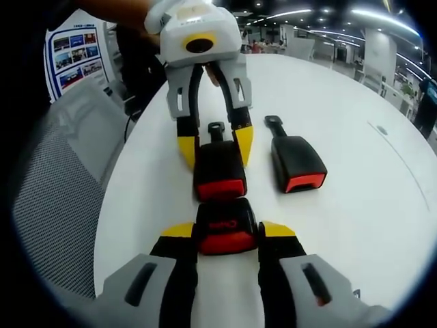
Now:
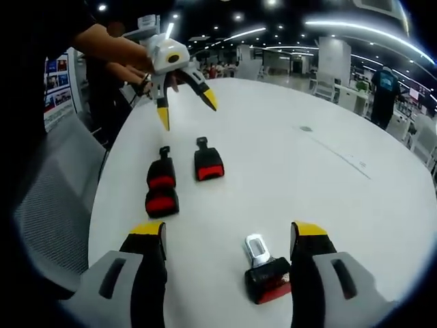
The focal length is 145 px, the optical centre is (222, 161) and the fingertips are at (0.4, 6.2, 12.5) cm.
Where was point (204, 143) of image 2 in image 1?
[278, 126]
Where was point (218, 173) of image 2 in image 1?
[313, 185]
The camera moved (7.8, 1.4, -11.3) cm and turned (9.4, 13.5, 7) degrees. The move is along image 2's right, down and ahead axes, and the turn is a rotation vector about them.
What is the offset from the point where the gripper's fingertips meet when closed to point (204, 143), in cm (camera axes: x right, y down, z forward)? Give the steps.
Same point in image 1: (278, 126)
Lens distortion: too large to triangulate
Estimated depth ≈ 36.1 cm
Right of the camera = (x − centre x) × depth / focal length = (204 − 222) × 36.1 / 145 = -4.5 cm
Down from the camera = (y − centre y) × depth / focal length = (143 − 161) × 36.1 / 145 = -4.5 cm
Offset = (right, down, depth) − fingertips = (-4.5, -4.5, 36.1) − (0.4, 6.2, 12.5) = (-4.9, -10.7, 23.6) cm
Between the fingers? no
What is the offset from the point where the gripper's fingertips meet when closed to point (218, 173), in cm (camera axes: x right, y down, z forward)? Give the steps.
Same point in image 1: (313, 185)
Lens distortion: too large to triangulate
Estimated depth ≈ 26.2 cm
Right of the camera = (x − centre x) × depth / focal length = (218 − 222) × 26.2 / 145 = -0.7 cm
Down from the camera = (y − centre y) × depth / focal length = (173 − 161) × 26.2 / 145 = 2.2 cm
Offset = (right, down, depth) − fingertips = (-0.7, 2.2, 26.2) − (0.4, 6.2, 12.5) = (-1.1, -4.0, 13.7) cm
Between the fingers? no
